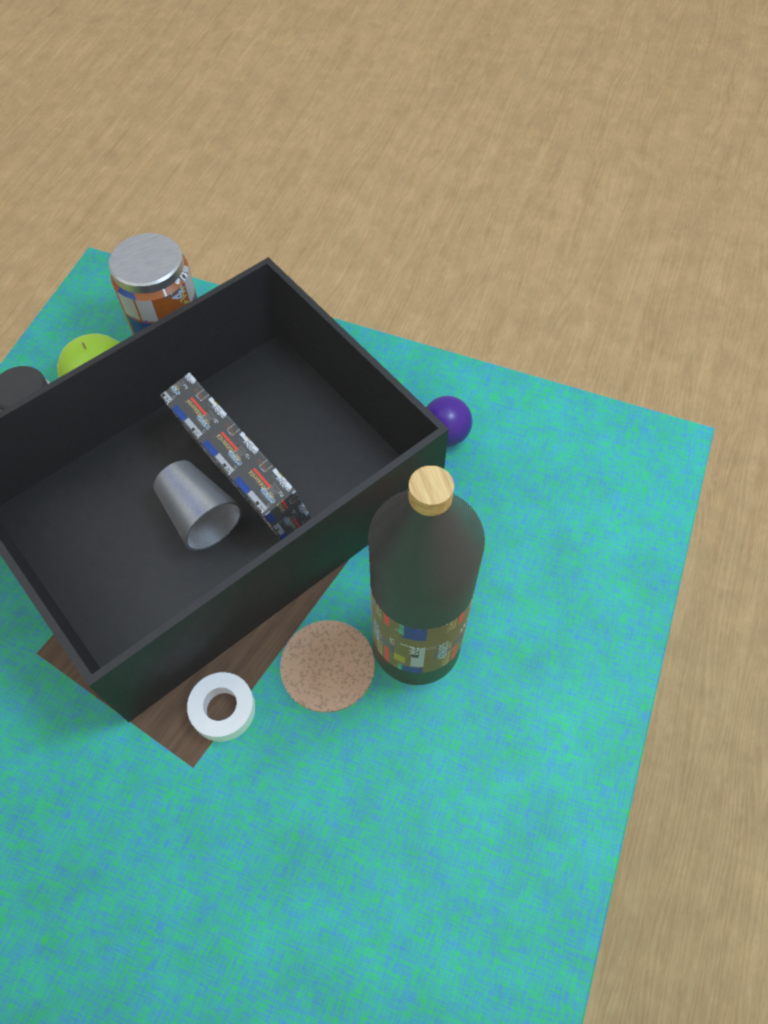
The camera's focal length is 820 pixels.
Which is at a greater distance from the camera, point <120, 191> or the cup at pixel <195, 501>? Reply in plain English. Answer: Point <120, 191> lies farther out.
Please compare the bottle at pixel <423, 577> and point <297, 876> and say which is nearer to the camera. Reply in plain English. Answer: That's the bottle at pixel <423, 577>.
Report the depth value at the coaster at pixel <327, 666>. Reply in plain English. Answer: 0.804 meters from the camera.
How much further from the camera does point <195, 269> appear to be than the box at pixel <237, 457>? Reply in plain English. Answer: Just about 1.425 meters.
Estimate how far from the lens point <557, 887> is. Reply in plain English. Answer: Its depth is about 0.713 meters.
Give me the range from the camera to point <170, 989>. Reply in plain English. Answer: Maybe 0.677 meters.
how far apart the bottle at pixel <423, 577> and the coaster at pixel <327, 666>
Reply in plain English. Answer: Just about 0.255 meters.
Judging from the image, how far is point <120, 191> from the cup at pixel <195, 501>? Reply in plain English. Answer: Around 1.910 meters.
